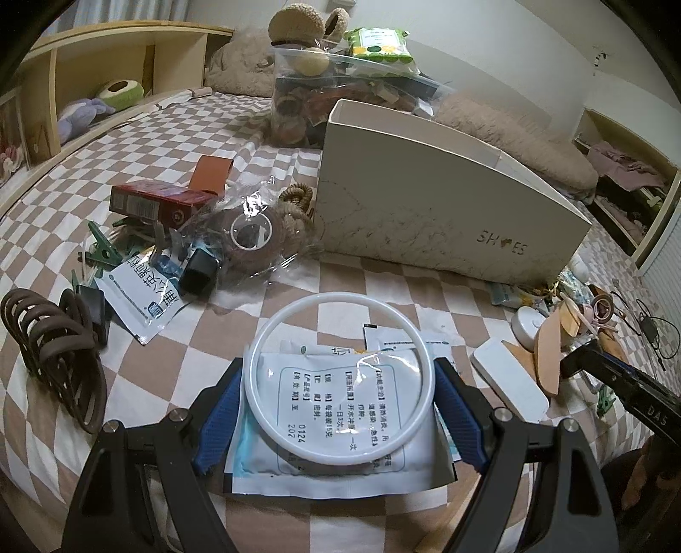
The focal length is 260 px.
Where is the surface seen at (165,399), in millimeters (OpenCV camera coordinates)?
(-92, 58, 109)

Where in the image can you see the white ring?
[339, 302]

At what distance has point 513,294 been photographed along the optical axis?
240mm

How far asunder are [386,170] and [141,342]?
0.206 m

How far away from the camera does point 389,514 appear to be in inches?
3.81

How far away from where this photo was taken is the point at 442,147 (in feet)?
1.226

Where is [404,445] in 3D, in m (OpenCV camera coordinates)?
(0.027, 0.062, 0.090)

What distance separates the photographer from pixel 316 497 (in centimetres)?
8.1

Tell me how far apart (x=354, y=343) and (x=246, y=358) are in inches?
3.30

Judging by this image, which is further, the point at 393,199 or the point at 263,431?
the point at 393,199

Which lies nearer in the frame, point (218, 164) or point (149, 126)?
point (218, 164)

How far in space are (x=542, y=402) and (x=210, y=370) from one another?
240 millimetres

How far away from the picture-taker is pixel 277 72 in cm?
32.9

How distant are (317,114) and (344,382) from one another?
0.474 meters

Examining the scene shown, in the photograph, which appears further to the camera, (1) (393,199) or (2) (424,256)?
(2) (424,256)

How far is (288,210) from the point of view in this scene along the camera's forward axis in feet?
0.689

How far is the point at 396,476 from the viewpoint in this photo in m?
0.083

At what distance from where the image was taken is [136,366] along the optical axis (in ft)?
0.375
